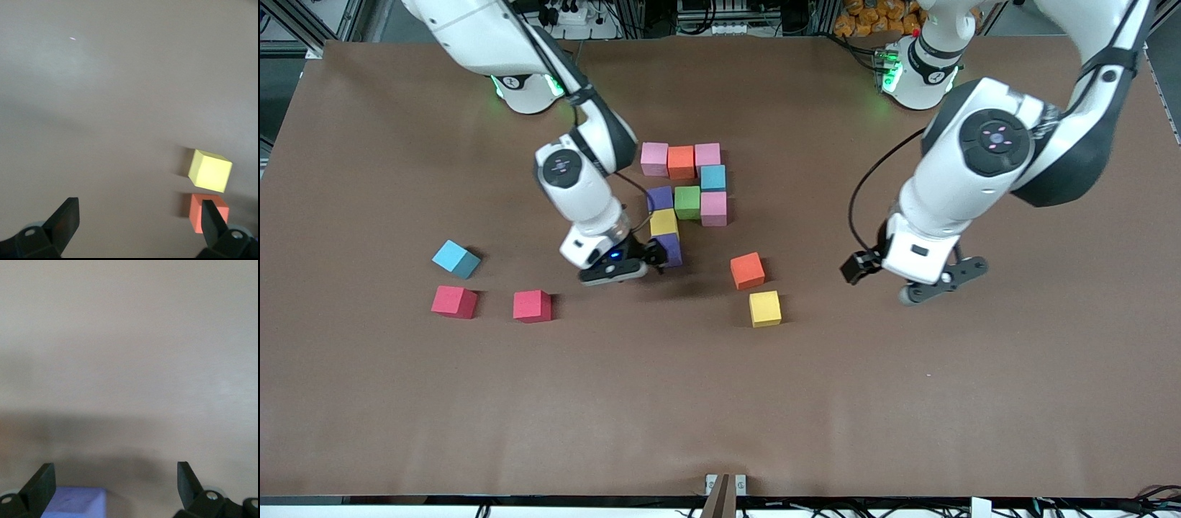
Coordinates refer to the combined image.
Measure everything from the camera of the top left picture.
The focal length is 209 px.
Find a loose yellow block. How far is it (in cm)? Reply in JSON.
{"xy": [210, 170], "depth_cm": 40.4}
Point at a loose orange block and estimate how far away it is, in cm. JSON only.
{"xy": [197, 208], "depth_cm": 42.4}
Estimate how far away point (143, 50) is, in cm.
42.5
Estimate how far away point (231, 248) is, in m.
0.094
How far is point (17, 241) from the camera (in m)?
0.097
